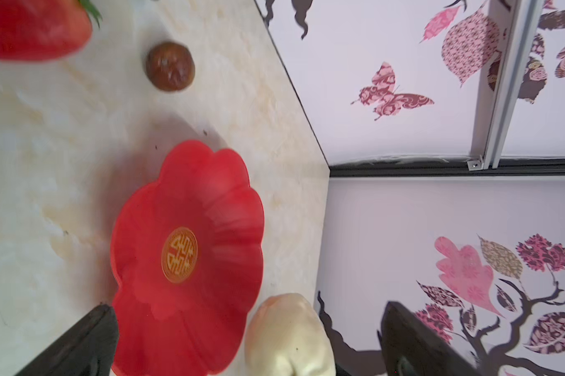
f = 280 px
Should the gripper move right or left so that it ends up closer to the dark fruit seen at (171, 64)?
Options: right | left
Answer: left
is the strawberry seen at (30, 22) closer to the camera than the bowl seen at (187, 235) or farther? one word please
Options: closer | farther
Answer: closer
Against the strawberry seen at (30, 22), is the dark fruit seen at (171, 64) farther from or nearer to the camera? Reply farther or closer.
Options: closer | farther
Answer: farther
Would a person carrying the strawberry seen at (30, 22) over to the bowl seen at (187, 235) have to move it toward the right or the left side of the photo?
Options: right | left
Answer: right
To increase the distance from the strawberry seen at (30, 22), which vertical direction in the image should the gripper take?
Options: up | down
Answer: down
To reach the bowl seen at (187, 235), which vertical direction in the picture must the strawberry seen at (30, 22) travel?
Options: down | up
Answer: down
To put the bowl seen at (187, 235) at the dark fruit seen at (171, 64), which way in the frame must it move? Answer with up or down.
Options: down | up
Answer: up
